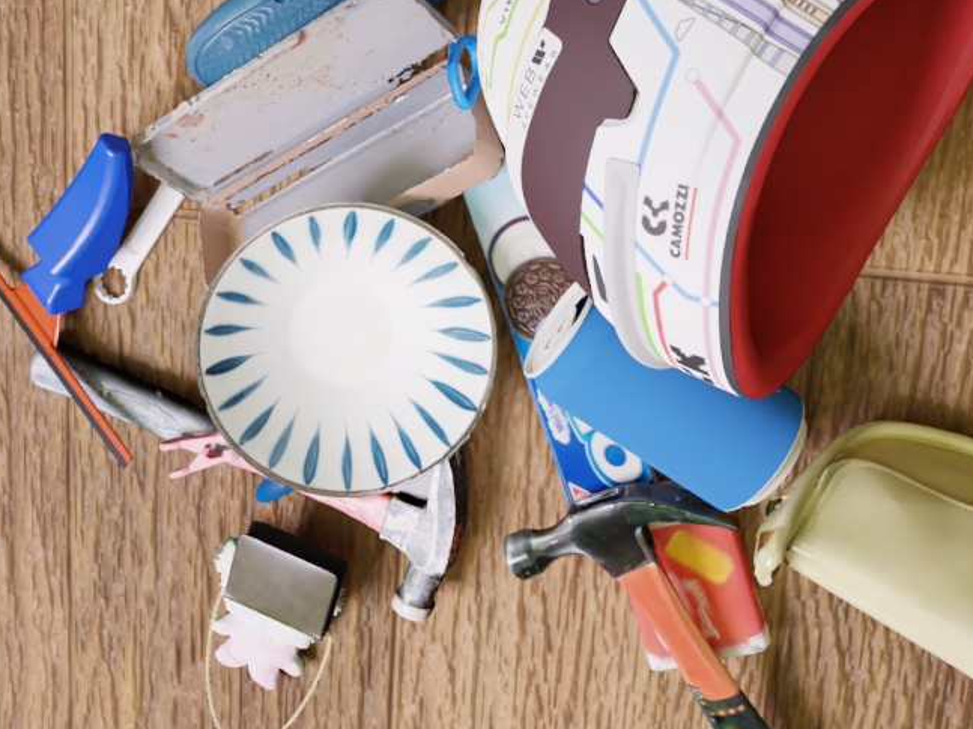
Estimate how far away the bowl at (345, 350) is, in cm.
83.5
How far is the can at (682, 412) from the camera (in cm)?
77.5
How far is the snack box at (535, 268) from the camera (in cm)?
84.6
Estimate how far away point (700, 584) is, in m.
0.847
